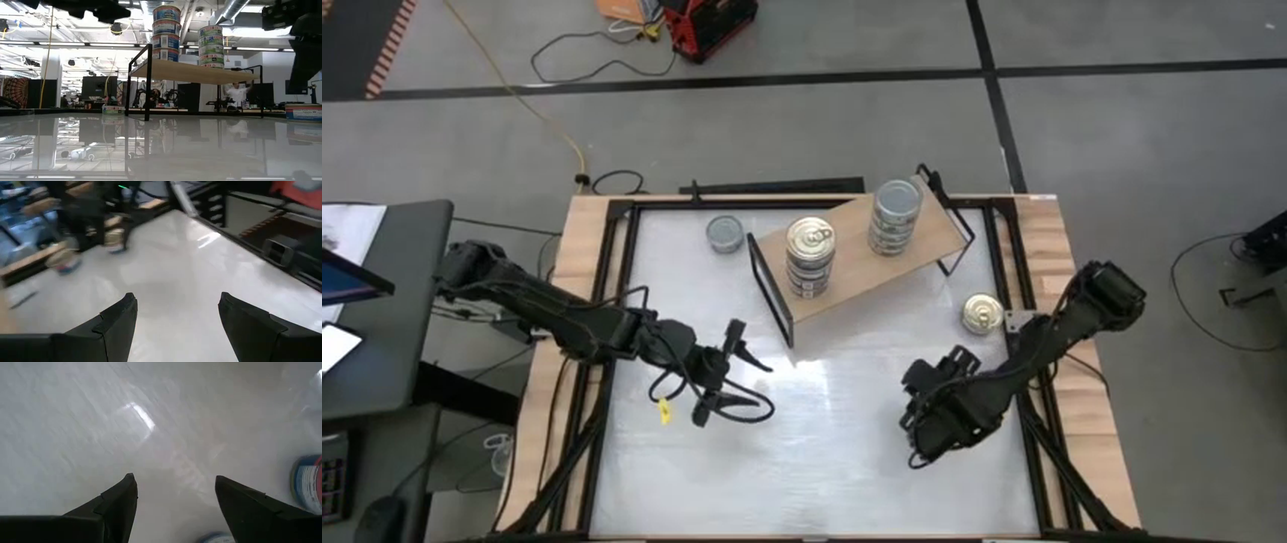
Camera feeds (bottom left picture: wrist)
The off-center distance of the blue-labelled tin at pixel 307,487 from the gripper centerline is 16.1cm right.
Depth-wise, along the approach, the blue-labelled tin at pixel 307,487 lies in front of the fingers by 7.1cm.
